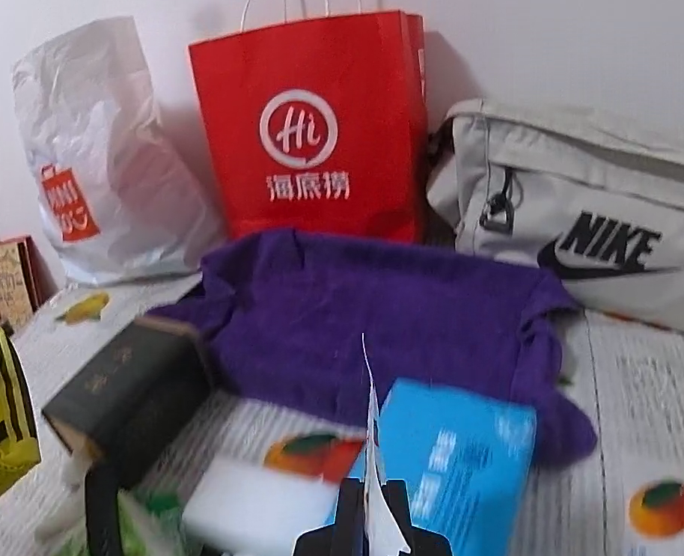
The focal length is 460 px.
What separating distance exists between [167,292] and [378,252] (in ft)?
0.82

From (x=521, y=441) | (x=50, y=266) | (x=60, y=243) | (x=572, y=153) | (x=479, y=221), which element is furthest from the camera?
(x=50, y=266)

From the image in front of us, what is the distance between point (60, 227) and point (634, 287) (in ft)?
2.14

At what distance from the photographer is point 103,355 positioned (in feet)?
1.06

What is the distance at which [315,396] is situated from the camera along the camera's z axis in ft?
1.04

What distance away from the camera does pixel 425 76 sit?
51.5 cm

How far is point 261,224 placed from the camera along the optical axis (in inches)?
21.42

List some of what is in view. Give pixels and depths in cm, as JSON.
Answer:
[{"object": "white packet", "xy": [382, 517], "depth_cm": 9.2}]

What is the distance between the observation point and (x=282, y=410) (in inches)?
13.23

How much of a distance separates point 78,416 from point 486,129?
41.3 cm

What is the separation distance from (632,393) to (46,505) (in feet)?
1.55

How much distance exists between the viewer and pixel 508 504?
185 millimetres

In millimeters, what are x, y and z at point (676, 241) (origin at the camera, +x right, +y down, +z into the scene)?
(300, -50, 341)

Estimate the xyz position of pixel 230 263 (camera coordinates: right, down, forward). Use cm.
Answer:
(-12.0, -1.9, 49.0)

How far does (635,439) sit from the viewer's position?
0.874 feet

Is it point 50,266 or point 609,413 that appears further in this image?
point 50,266

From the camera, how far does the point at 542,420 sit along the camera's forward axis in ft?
0.85

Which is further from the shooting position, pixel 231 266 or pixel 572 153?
pixel 231 266
